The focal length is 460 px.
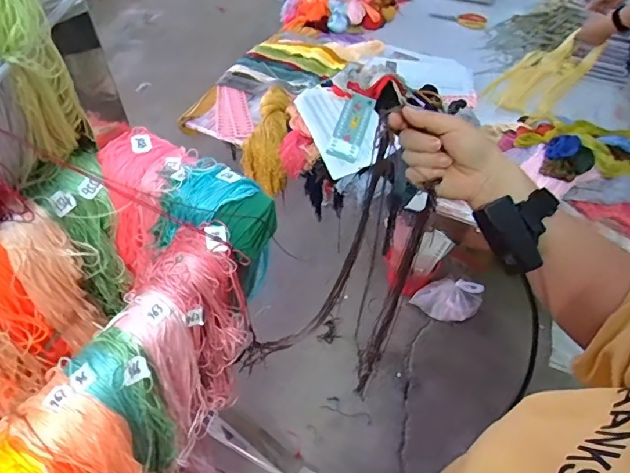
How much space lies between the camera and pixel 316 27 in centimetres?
202.6

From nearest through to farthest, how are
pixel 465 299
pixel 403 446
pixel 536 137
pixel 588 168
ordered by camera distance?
pixel 588 168, pixel 536 137, pixel 403 446, pixel 465 299

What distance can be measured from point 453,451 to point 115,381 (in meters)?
1.26

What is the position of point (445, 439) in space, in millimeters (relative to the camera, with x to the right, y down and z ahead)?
(393, 610, 1392)

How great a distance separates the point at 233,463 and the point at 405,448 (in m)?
0.51

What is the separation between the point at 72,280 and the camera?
52.0 centimetres

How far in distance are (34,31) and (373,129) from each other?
1.16 meters

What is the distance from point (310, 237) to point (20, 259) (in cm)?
158.1

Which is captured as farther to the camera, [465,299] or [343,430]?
[465,299]

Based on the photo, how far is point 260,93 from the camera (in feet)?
5.26

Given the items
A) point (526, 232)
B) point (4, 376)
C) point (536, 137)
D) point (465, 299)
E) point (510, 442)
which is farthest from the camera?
point (465, 299)

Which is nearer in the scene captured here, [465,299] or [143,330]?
[143,330]

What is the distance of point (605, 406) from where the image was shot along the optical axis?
11.52 inches

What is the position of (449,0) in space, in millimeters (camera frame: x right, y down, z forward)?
(627, -1101, 2166)

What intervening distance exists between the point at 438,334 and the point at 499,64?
1012mm

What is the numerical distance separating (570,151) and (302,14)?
139.2 cm

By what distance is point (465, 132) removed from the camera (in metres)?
0.44

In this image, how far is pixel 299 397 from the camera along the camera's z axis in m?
1.45

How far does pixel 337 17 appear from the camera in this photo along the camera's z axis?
1.96 m

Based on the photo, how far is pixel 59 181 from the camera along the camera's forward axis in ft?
1.65

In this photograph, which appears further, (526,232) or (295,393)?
(295,393)

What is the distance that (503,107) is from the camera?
154.1 cm

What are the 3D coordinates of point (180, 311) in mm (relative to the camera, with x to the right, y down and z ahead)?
(-126, 71, 435)
